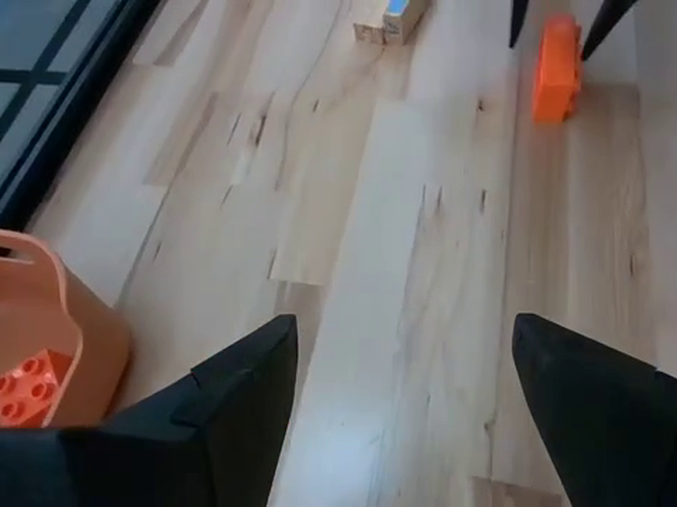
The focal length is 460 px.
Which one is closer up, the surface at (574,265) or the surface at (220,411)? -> Of the surface at (574,265) and the surface at (220,411), nearest the camera position is the surface at (220,411).
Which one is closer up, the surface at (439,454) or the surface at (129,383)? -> Of the surface at (439,454) and the surface at (129,383), nearest the camera position is the surface at (439,454).
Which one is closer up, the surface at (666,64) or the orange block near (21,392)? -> Of the surface at (666,64) and the orange block near (21,392), nearest the camera position is the orange block near (21,392).
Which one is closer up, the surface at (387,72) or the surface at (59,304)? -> Of the surface at (387,72) and the surface at (59,304), nearest the camera position is the surface at (59,304).
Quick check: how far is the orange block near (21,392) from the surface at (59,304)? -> Straight-line distance, the orange block near (21,392) to the surface at (59,304): 5.6 cm.
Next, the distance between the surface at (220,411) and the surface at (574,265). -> Straight-line distance, the surface at (220,411) to the surface at (574,265): 23.9 cm.
